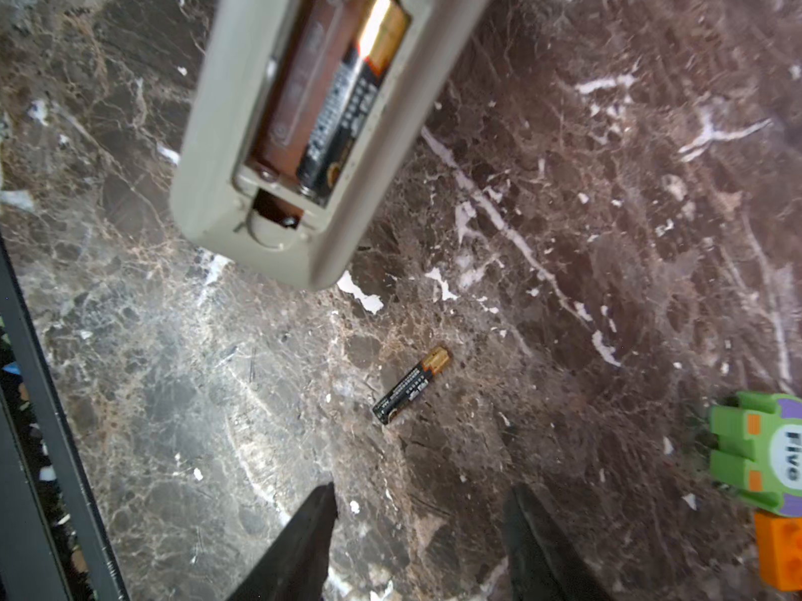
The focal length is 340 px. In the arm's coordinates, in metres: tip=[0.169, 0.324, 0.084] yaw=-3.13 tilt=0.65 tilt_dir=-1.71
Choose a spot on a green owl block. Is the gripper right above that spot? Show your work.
Green owl block: pixel (794, 457)
Spot straight below the gripper: (397, 449)
Gap right in the image ≈ 0.196 m
Gap up in the image ≈ -0.005 m
Image right, in the arm's axes = (cos(yaw), sin(yaw)) = (cos(-3.13), sin(-3.13)) = (-1.000, -0.012)
Image up, in the arm's axes = (-sin(yaw), cos(yaw)) = (0.012, -1.000)
Move = gap right * image right + gap up * image up = 0.196 * (-1.000, -0.012) + (-0.005) * (0.012, -1.000) = (-0.196, 0.003) m
Target = tip + move = (0.169, 0.324) + (-0.196, 0.003) = (-0.027, 0.327) m
Distance to move = sqrt((-0.196)^2 + 0.003^2) = 0.196 m
Lined up (within 0.02 m)? 0.196 >= 0.02, so no
